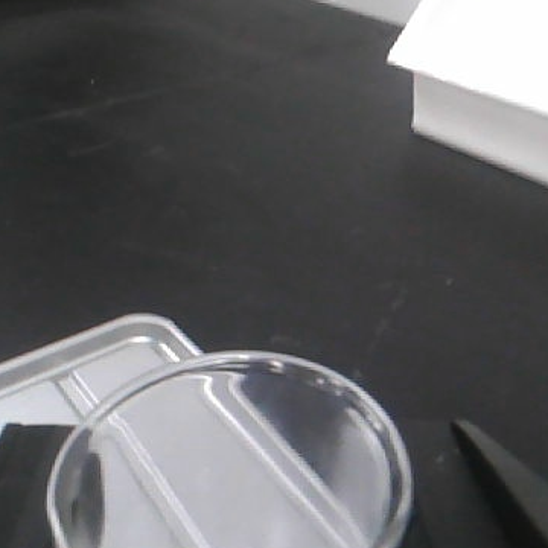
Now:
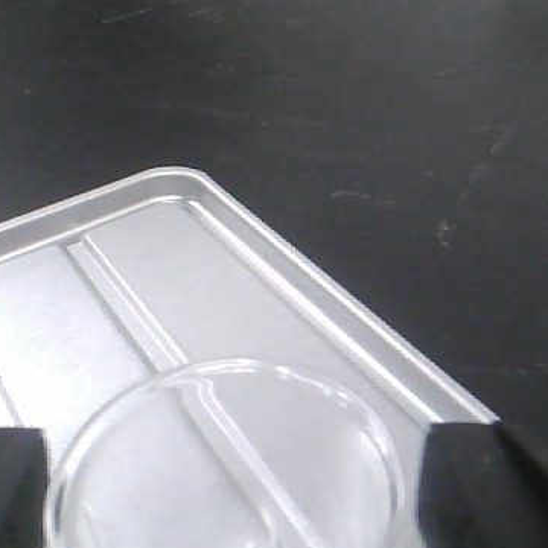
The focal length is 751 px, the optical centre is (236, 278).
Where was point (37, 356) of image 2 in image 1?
hidden
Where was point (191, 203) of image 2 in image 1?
[159, 345]
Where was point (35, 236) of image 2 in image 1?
[32, 372]
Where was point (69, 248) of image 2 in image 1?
[60, 383]
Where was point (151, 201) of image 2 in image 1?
[126, 342]
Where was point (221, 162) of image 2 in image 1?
[179, 304]
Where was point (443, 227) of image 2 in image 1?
[358, 374]
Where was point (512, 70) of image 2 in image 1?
[410, 232]
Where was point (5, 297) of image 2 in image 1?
hidden
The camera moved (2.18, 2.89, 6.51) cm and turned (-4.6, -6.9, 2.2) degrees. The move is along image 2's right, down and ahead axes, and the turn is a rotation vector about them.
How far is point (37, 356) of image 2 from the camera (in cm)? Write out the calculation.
Same point in image 1: hidden, so can't triangulate
Estimated depth: about 20.1 cm
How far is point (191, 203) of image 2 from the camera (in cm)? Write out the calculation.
Same point in image 1: (159, 345)
Lens distortion: small
With the camera's turn undone = (159, 345) rotated by (4.6, 6.9, -2.2) degrees = (251, 285)
Shift in y = 285 - 203 = 82 px
Pixels from centre = 285 - 278 = 7 px
Depth = (focal length * move down - pixels from centre * move ahead) / shift = (751 * 2.89 - 7 * 6.51) / 82 = (2170.39 - 45.57) / 82 = 2124.82 / 82 = 25.9 cm
